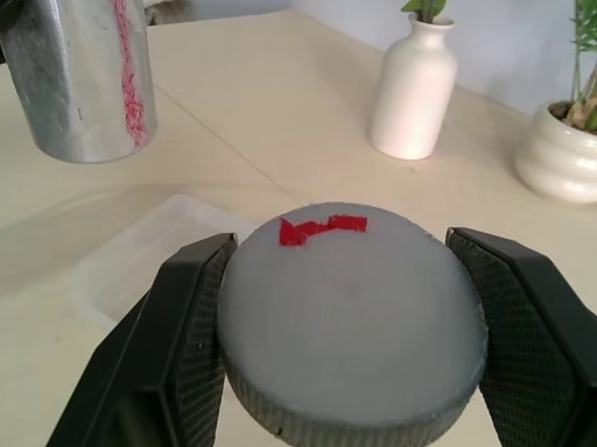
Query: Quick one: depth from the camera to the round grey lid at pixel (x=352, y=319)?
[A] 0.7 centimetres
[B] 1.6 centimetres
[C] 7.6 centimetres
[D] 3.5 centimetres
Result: C
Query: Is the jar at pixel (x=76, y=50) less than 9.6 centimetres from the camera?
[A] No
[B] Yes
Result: A
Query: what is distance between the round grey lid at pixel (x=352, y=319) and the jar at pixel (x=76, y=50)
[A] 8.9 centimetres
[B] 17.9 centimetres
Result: B
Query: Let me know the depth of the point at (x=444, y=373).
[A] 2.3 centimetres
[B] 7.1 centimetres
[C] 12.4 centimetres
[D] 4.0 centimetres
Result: B
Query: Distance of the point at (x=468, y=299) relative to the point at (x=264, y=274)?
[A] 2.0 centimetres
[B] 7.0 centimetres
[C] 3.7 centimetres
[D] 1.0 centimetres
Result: C
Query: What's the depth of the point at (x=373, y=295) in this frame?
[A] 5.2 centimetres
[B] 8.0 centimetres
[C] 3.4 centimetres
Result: B
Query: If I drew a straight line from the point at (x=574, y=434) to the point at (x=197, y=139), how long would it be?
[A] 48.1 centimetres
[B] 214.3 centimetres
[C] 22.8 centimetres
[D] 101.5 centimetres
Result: A
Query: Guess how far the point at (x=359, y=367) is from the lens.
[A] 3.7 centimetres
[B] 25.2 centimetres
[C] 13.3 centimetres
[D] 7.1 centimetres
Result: D
